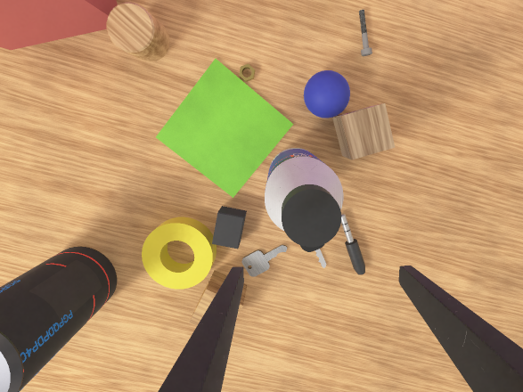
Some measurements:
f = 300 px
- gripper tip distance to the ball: 6.3 in.
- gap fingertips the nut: 8.2 in.
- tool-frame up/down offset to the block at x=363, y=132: 2.3 in up.
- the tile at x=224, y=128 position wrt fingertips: 2.7 in left; 2.4 in up; 6.6 in forward.
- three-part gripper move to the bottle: 0.2 in left; 0.9 in up; 1.1 in forward.
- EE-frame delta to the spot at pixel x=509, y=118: 7.9 in right; 2.8 in up; 6.9 in forward.
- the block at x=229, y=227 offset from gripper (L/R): 2.5 in left.
